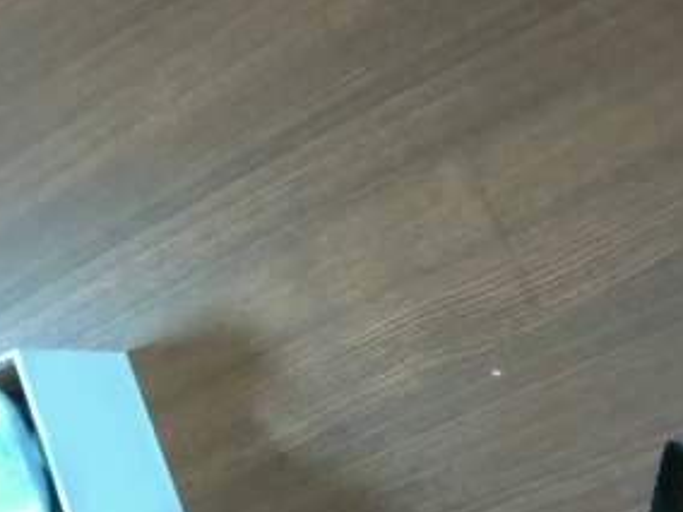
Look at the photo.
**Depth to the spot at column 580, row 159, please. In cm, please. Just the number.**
41.2

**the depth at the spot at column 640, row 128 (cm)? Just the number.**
40.6

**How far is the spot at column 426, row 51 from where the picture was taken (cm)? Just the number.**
44.0

